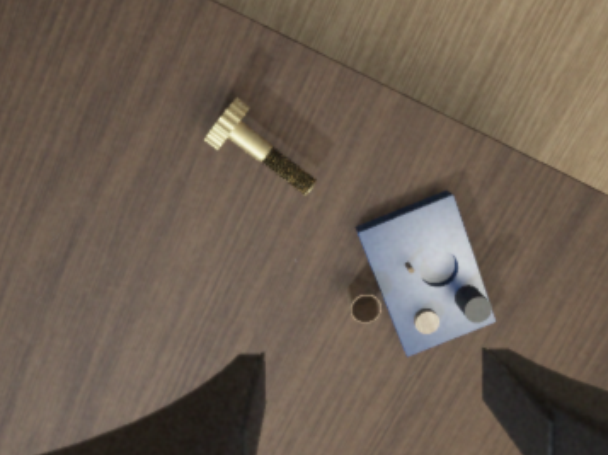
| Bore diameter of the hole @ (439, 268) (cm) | 4.0 |
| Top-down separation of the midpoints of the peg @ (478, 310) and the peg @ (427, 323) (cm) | 4.8 |
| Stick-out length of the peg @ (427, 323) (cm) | 0.9 |
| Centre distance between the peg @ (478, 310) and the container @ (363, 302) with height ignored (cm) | 10.7 |
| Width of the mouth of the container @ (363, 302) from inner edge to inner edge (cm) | 2.8 |
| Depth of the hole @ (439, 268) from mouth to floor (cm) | 1.0 |
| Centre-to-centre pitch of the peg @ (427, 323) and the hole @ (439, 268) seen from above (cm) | 5.5 |
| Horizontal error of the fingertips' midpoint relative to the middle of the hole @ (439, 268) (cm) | 18.0 |
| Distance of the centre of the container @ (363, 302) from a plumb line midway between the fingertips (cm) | 16.4 |
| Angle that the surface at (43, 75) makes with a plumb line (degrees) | 90 |
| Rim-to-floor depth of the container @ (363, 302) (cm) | 3.5 |
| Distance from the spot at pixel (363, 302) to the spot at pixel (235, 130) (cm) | 22.2 |
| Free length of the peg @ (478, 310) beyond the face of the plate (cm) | 2.9 |
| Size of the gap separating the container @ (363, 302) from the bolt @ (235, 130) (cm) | 11.0 |
